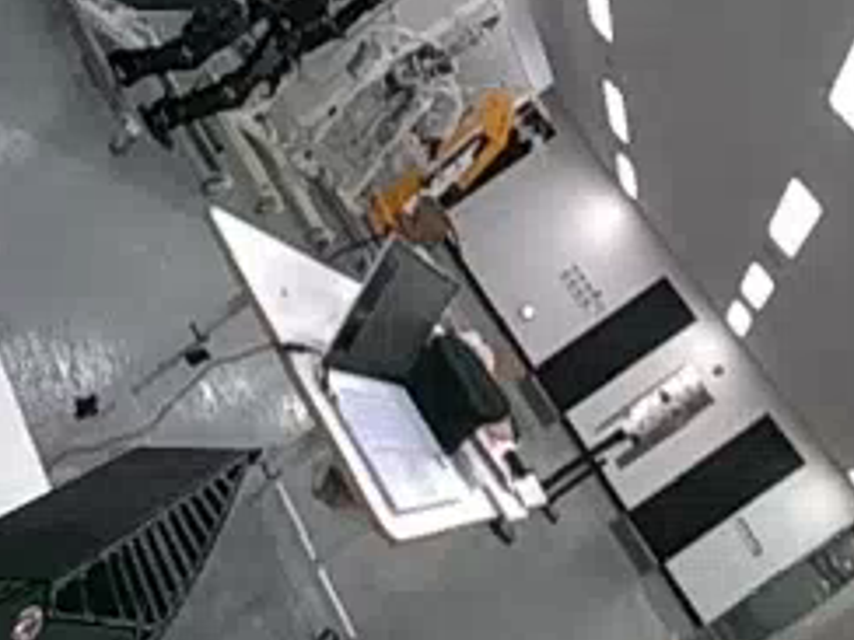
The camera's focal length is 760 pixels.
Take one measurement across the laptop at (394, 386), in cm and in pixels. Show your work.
True span ≈ 39.0 cm
Edge pixels: (388, 246), (401, 512)
Span in the image = √((401 - 388)² + (512 - 246)²) = 266 px
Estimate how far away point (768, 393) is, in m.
8.89
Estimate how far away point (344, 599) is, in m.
2.33
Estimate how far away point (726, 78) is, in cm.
485.6
